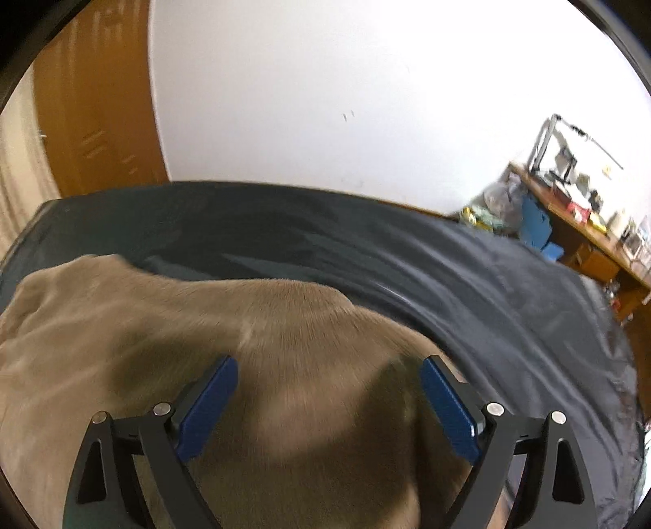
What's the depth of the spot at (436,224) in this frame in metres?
about 0.258 metres
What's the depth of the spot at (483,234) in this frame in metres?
about 0.258 metres
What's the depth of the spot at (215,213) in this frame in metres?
about 0.247 metres
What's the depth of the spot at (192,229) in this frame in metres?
about 0.227 metres
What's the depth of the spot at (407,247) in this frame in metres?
about 0.230 metres
